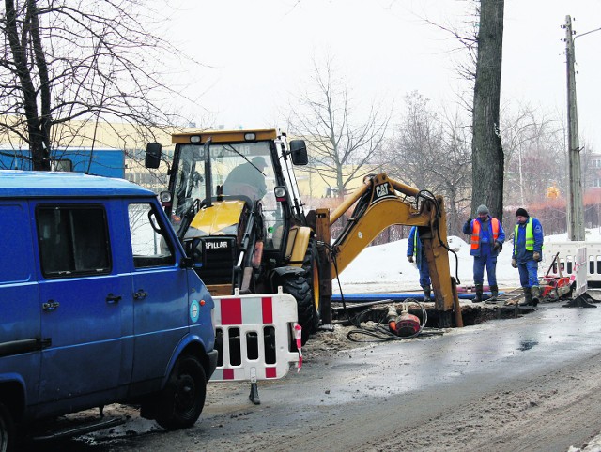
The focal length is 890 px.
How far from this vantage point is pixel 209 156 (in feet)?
37.9

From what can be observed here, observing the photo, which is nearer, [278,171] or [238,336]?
[238,336]

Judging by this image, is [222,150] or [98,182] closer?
[98,182]

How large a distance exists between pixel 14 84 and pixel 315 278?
16.1 feet

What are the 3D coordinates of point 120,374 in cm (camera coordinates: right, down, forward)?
(-140, 116, 697)

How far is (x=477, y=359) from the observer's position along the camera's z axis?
11172mm

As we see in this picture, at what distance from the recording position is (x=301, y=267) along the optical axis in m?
11.8

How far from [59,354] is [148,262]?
1.32 m

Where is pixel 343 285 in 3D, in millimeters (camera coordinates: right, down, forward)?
(1219, 1701, 25500)

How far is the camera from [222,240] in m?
10.6

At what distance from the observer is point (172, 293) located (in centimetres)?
760

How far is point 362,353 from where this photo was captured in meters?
12.1

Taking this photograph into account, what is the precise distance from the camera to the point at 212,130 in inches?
470

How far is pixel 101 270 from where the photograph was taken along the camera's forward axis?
6875 mm

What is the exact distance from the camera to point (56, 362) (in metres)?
6.34

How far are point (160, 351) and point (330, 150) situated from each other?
37327mm

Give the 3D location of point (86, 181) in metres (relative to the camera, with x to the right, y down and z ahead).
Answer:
(-1.65, -0.35, 6.91)

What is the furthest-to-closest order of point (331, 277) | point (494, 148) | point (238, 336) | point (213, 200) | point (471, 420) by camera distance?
point (494, 148) → point (331, 277) → point (213, 200) → point (238, 336) → point (471, 420)

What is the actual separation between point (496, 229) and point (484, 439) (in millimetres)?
11730

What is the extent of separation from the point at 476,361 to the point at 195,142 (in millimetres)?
4617

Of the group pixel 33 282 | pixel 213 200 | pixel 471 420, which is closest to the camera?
pixel 33 282

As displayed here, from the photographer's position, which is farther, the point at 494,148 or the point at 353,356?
the point at 494,148

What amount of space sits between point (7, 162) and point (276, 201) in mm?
5679
